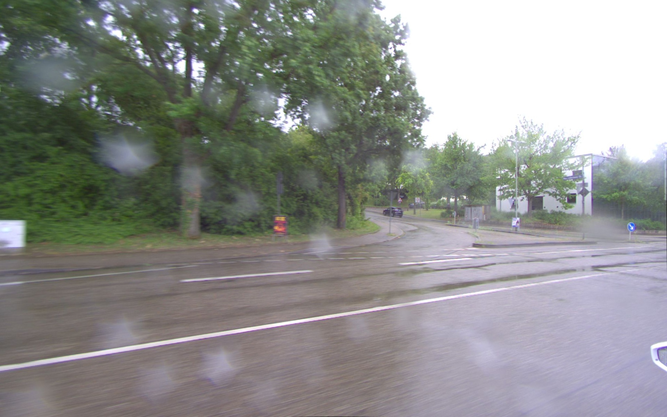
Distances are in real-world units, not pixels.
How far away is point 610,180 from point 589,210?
6.15 m

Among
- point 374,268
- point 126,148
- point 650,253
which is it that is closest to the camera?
point 374,268

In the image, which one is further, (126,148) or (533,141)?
(533,141)

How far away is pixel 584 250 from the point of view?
46.9ft

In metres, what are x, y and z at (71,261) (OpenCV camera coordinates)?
(-7.42, 1.35, 9.57)

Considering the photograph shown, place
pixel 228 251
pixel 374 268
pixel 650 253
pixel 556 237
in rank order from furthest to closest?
1. pixel 556 237
2. pixel 650 253
3. pixel 228 251
4. pixel 374 268

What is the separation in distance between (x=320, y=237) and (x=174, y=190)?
24.3 feet

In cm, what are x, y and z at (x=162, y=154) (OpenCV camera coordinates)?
(-818, -257, 1616)

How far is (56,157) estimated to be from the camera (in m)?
13.4

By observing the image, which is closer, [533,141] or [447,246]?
[447,246]

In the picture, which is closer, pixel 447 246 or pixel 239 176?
pixel 447 246

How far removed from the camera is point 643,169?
39.4 meters

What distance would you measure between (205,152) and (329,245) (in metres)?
6.72

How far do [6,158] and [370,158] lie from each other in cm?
2023

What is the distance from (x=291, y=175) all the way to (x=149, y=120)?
8.66 meters

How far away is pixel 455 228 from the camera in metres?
28.6

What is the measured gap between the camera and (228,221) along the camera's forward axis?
17258mm

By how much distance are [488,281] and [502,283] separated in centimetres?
26

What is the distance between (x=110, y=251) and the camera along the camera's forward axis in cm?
1139

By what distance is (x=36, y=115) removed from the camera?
13938 millimetres

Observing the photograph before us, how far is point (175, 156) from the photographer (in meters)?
16.4

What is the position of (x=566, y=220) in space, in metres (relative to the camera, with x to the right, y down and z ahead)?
(29.12, 1.12, 43.17)

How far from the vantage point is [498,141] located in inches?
1882
